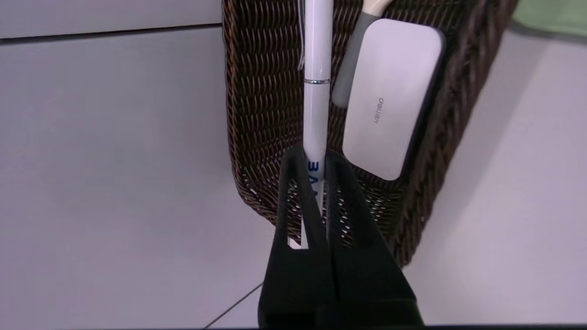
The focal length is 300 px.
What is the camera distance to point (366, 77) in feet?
0.79

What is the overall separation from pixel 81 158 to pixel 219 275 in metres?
0.25

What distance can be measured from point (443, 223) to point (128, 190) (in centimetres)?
29.2

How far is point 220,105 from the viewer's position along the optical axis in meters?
0.28

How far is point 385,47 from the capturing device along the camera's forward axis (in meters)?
0.23

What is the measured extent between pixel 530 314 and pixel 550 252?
7.1 cm

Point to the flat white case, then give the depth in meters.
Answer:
[391, 100], 0.233 meters

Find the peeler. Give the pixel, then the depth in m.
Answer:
(352, 63), 0.252 m

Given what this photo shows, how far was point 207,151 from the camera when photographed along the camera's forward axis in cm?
29.7

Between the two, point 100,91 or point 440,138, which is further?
point 100,91

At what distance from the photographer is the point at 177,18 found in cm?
22.2

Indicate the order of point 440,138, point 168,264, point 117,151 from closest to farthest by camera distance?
point 440,138
point 117,151
point 168,264

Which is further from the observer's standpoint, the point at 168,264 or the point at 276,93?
the point at 168,264

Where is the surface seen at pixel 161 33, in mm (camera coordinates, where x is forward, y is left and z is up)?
(218, 96, 96)

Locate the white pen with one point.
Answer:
[317, 54]

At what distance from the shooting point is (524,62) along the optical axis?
206 millimetres

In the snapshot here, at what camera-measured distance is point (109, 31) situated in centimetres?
19.3

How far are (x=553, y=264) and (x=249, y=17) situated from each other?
316mm

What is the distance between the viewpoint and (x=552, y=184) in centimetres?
21.9

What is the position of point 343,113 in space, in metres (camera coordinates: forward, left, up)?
(0.310, -0.052, 0.054)
